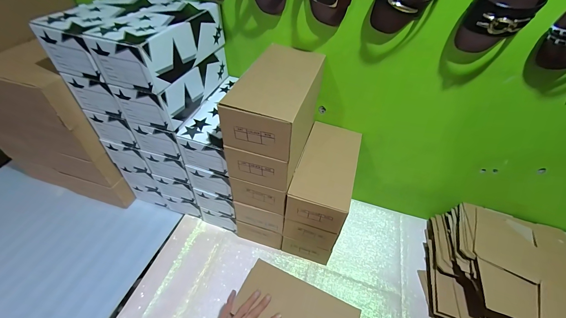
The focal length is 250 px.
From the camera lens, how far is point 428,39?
514mm

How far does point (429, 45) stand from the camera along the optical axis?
0.521m

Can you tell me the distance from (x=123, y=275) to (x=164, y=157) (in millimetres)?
362

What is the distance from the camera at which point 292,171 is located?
23.63 inches

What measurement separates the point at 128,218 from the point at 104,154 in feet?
0.815

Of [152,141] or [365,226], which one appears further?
[365,226]

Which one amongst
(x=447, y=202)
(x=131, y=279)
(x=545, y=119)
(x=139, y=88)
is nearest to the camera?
(x=139, y=88)

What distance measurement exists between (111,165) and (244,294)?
517mm

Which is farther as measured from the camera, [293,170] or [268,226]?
[268,226]

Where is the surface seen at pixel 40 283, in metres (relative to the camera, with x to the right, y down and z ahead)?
(-0.642, 0.331, 0.673)

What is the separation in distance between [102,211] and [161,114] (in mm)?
547

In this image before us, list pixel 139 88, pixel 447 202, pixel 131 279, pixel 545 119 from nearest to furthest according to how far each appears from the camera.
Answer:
pixel 139 88, pixel 545 119, pixel 131 279, pixel 447 202

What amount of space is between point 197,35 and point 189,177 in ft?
1.103

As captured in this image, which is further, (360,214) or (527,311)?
(360,214)

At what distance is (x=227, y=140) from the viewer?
0.509m

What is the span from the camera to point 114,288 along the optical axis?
0.677 metres

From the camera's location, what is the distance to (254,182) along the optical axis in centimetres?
57.0

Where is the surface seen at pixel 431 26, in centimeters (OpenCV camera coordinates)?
(29.0, -26.0, 49.7)

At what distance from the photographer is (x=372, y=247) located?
31.69 inches

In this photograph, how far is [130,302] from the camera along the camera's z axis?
2.168 ft

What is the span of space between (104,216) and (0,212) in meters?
0.323

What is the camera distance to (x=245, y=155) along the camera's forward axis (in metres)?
0.522

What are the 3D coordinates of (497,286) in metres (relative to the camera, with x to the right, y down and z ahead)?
(0.495, 0.295, 0.587)
